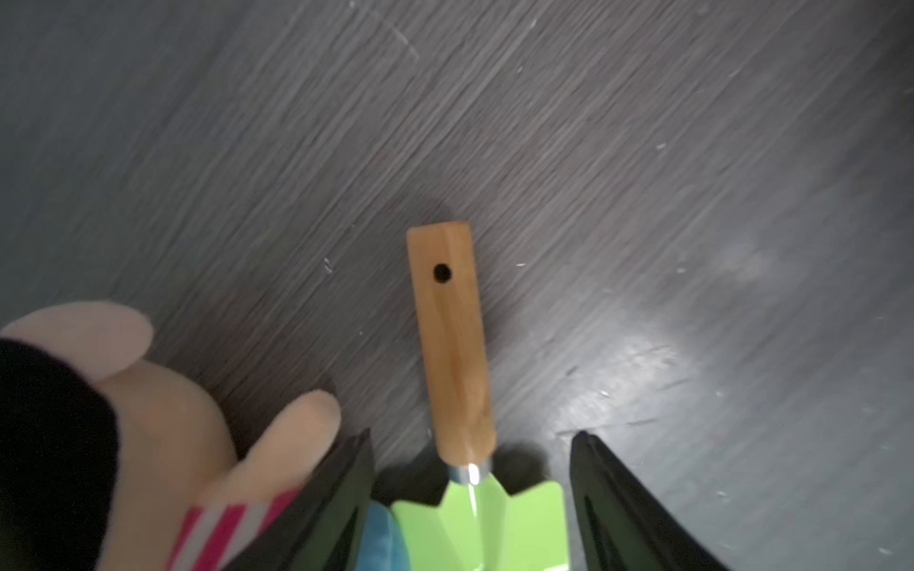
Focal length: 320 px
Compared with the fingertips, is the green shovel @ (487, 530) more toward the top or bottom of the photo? The green shovel @ (487, 530) is closer to the bottom edge than the fingertips.
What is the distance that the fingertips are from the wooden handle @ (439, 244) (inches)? Measured at the fingertips, my distance to the wooden handle @ (439, 244) is 2 in.
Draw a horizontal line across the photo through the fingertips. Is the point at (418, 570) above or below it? In the photo, the point at (418, 570) is below the fingertips.
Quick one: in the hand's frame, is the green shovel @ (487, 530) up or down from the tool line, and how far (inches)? For the arm to point straight at the green shovel @ (487, 530), its up/down shift in the tool frame is 2 in down.
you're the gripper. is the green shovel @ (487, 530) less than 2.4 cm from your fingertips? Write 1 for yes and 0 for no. 0
